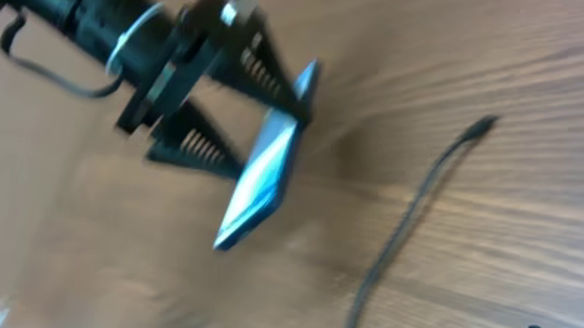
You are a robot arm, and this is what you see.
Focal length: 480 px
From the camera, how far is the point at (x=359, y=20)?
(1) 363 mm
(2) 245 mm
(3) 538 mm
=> 3
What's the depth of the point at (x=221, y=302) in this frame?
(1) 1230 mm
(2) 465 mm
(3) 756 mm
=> 2
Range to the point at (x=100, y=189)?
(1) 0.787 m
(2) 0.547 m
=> 1
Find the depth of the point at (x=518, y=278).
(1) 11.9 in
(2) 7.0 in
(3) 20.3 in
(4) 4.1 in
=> 1
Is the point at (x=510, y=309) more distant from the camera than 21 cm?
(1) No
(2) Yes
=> 2
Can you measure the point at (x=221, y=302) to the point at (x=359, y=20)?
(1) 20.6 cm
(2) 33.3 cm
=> 2
